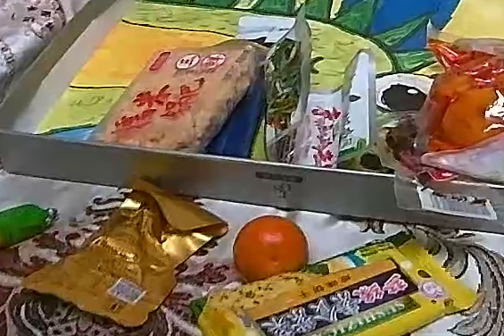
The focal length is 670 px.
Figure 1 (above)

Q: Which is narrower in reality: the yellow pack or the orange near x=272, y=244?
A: The orange
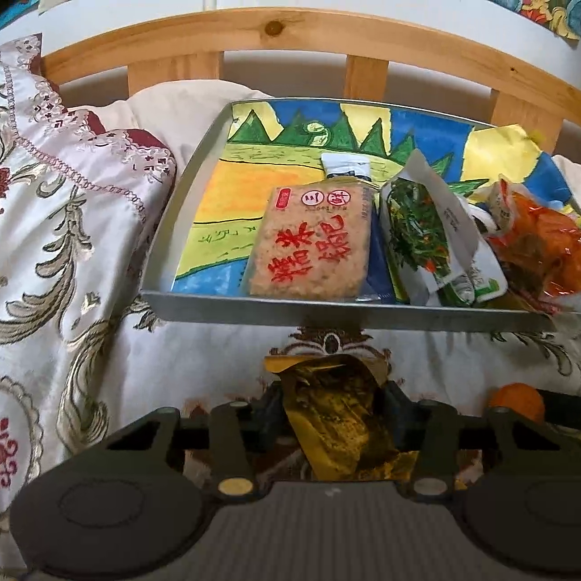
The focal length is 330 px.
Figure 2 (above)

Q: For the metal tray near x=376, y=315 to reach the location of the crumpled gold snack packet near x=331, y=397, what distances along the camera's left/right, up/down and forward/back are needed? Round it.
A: Left 2 cm, then down 4 cm, then back 4 cm
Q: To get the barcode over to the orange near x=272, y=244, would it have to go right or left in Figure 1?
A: Left
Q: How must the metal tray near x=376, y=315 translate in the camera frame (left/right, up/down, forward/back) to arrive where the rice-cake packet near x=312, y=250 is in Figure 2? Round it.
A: Left 4 cm, then up 4 cm, then forward 2 cm
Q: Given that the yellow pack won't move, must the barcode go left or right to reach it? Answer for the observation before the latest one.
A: Left
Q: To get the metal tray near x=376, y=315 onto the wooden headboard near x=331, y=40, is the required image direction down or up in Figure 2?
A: Up
